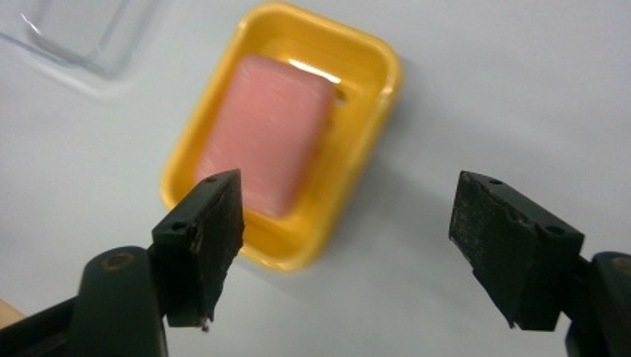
Q: I'm trying to tell which is farther from the camera, the tray @ <363, 149> or point <151, 51>.
A: Point <151, 51>
Q: I'm trying to tell which is farther from the camera, point <484, 161> or the pink soap @ <268, 134>.
A: Point <484, 161>
Q: I'm trying to tell which is farther from the camera, point <304, 241> or point <91, 272>.
A: Point <304, 241>
Q: I'm trying to tell which is farther from the camera, point <270, 286> or point <579, 286>.
A: Point <270, 286>
Q: How far from the camera would you say point <484, 206> is? Measure in cm. Round it.
A: Roughly 9 centimetres
Q: Straight-line distance, the pink soap @ <268, 134> to the tray @ <363, 149>? Measure in cm. Round it.
A: Roughly 5 centimetres
